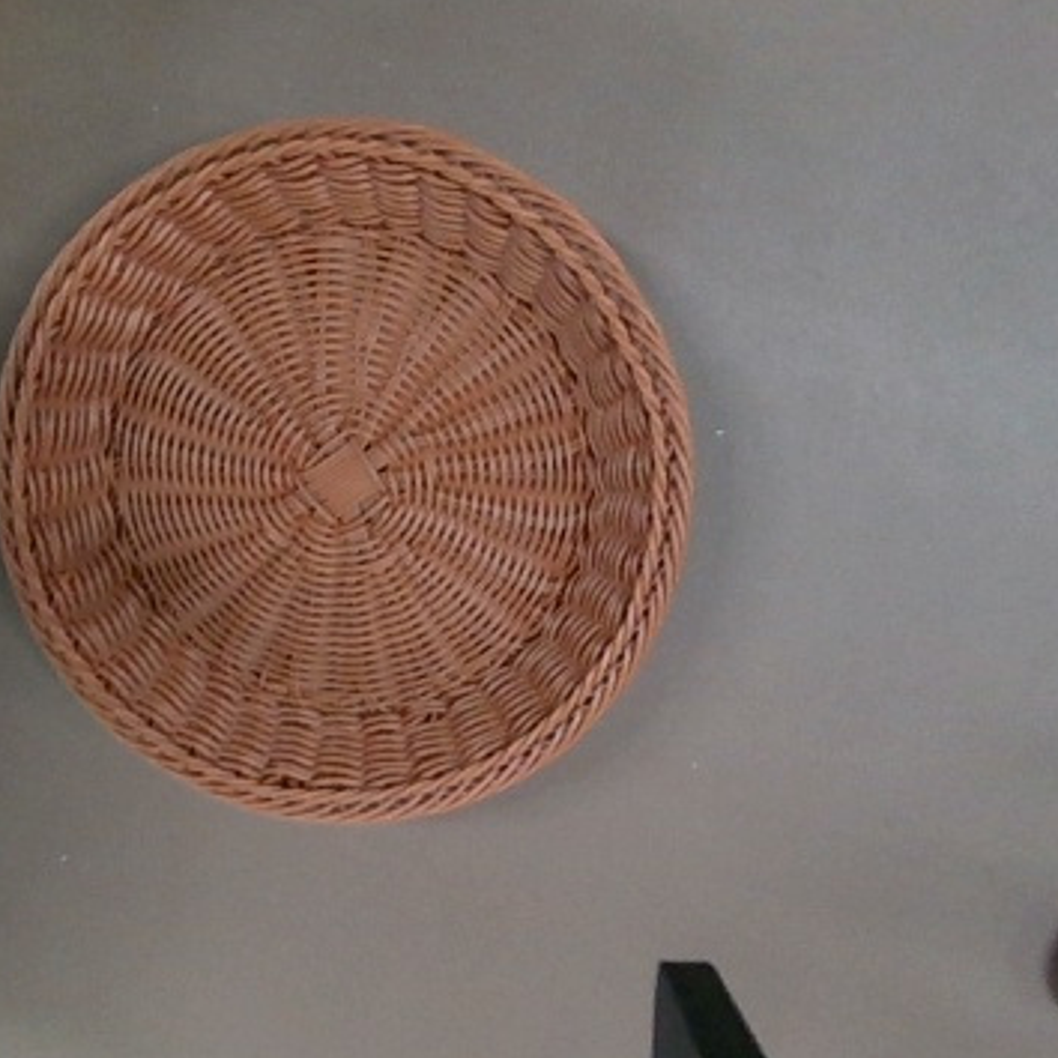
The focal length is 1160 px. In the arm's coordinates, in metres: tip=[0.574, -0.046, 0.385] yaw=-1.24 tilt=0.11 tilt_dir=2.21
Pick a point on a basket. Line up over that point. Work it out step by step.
Basket: pixel (345, 470)
Where the gripper would land: (465, 558)
Error right in the picture ≈ -0.054 m
Error up in the picture ≈ 0.040 m
Picture right, in the arm's axes = (cos(yaw), sin(yaw)) = (cos(-1.24), sin(-1.24)) = (0.325, -0.946)
Picture up, in the arm's axes = (-sin(yaw), cos(yaw)) = (0.946, 0.325)
Move = error right · picture right + error up · picture up = -0.054 · (0.325, -0.946) + 0.040 · (0.946, 0.325) = (0.020, 0.064) m
Goal = tip + move = (0.574, -0.046) + (0.020, 0.064) = (0.594, 0.018) m
Length of the move = √(0.020² + 0.064²) = 0.067 m
Lined up to begin with (within 0.02 m)? 0.067 ≥ 0.02, so no
